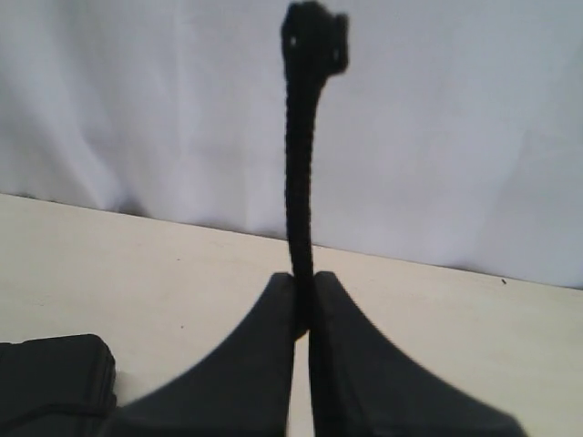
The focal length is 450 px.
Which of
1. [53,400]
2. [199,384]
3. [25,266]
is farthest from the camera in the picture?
[25,266]

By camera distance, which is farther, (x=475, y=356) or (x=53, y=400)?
(x=475, y=356)

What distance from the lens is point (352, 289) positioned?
0.504 meters

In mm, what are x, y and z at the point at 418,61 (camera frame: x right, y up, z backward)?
(110, 119, -388)

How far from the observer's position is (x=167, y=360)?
1.420 ft

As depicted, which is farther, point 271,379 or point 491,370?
point 491,370

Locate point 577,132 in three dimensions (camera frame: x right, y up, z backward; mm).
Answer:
(253, 59, -398)

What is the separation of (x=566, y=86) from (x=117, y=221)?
20.35 inches

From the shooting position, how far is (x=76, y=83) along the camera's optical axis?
0.485 meters

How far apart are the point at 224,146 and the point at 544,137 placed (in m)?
0.315

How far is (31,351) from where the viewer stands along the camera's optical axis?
1.183 ft

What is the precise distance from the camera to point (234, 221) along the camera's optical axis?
0.573m

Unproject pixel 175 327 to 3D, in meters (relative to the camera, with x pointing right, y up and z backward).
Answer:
(-0.118, -0.131, -0.463)

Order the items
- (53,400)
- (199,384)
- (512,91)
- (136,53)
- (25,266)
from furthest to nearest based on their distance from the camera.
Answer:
1. (25,266)
2. (136,53)
3. (512,91)
4. (53,400)
5. (199,384)

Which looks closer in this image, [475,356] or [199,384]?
[199,384]

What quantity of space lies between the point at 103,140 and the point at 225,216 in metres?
0.169

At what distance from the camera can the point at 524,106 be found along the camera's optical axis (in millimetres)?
394

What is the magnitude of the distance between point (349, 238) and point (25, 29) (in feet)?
1.346

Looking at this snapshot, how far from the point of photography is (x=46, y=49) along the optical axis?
465mm

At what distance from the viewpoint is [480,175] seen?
1.467 feet

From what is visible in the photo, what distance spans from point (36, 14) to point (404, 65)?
35.5 centimetres

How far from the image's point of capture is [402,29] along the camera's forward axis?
0.375 metres

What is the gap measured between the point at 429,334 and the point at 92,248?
1.316ft
